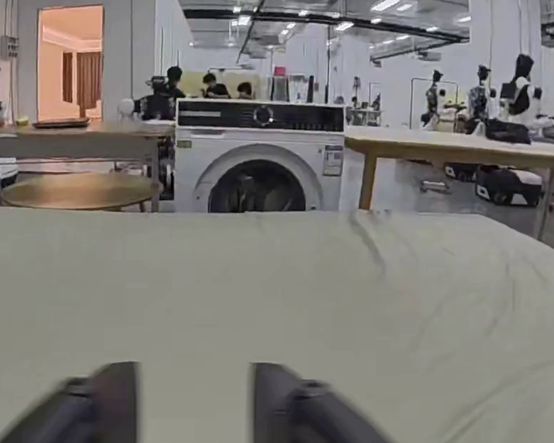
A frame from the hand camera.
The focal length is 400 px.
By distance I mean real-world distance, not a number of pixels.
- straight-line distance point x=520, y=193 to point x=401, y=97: 416 centimeters
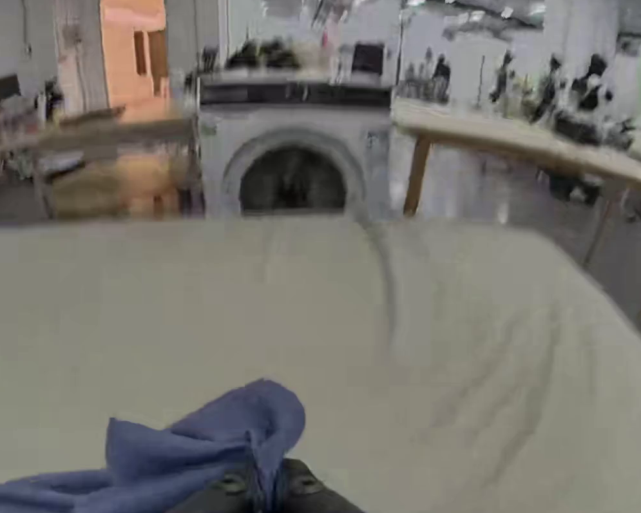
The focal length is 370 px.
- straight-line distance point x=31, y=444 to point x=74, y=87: 634 centimeters
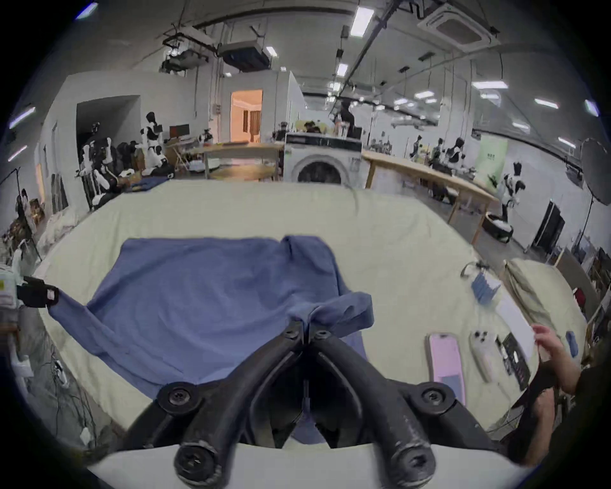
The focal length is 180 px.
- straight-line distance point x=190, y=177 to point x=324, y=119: 600 centimeters
